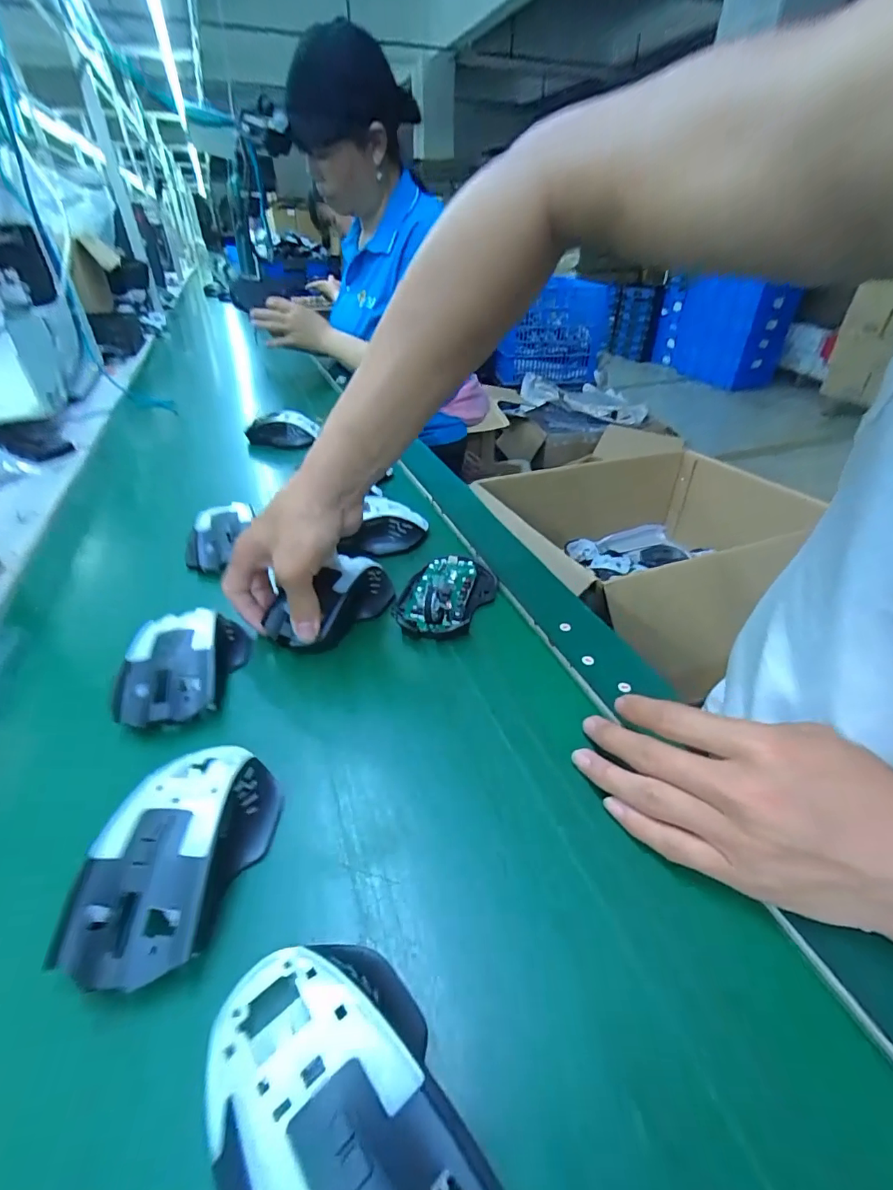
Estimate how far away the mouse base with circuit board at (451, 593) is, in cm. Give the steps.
Edge pixels: (397, 598), (495, 598)
Physical size ~ 8.3 cm
Size in the image = 495 - 397 = 98 px
Focal length ~ 490 px
Distance from the camera = focal length * physical size / size in the image = 490 * 8.3 / 98 = 41.5 cm
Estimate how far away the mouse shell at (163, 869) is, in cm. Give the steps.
Edge pixels: (245, 749), (85, 991)
Physical size ~ 14.0 cm
Size in the image = sqrt((245 - 85)**2 + (991 - 749)**2) = 290 px
Distance from the camera = focal length * physical size / size in the image = 490 * 14.0 / 290 = 23.7 cm
